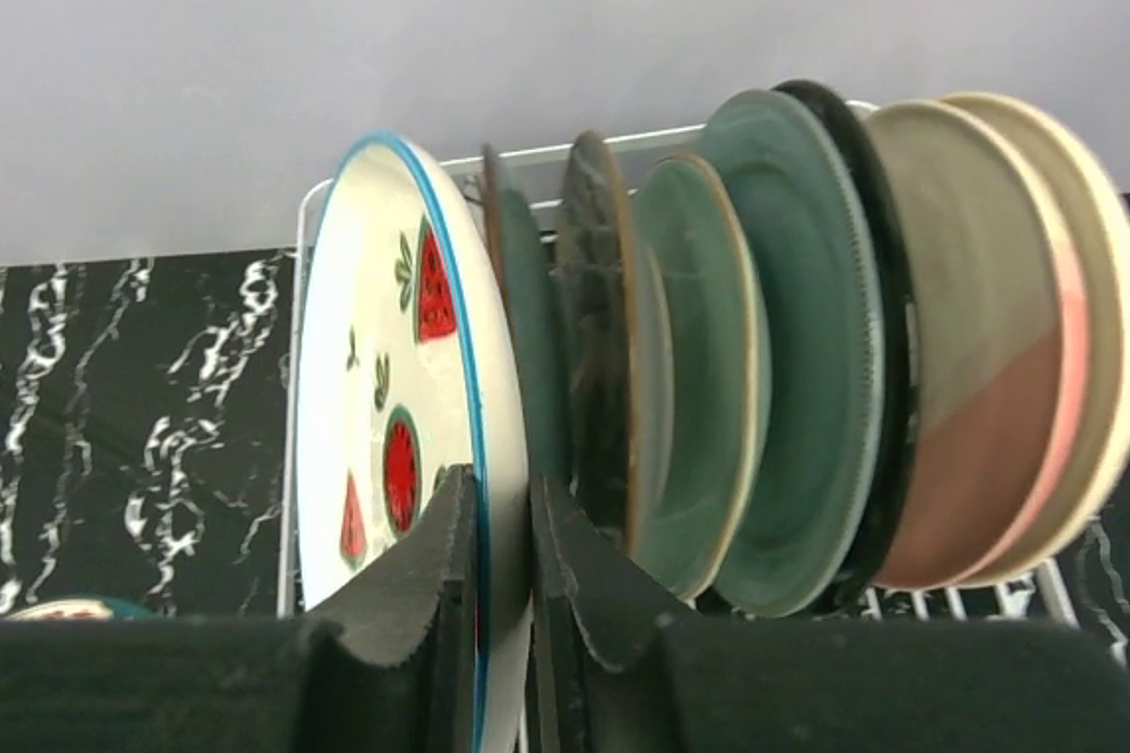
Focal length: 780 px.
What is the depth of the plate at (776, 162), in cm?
28.1
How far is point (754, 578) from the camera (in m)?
0.298
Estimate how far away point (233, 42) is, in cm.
37.7
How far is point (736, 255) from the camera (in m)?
0.269
